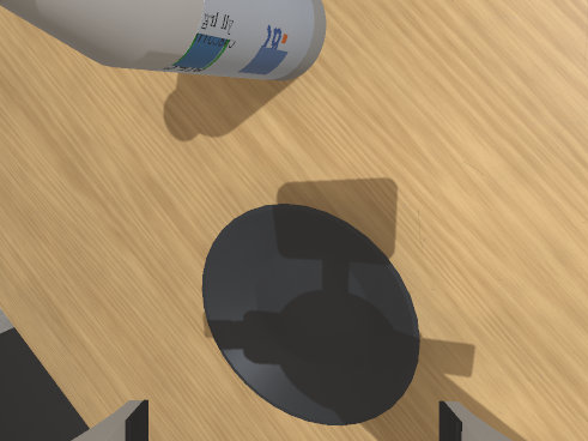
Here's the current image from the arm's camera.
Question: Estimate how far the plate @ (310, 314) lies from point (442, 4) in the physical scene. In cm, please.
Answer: 18.5 cm

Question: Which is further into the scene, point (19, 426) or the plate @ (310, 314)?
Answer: Point (19, 426) lies farther out.

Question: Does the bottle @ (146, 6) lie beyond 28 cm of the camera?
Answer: No.

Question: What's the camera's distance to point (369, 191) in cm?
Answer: Its depth is about 22.8 cm.

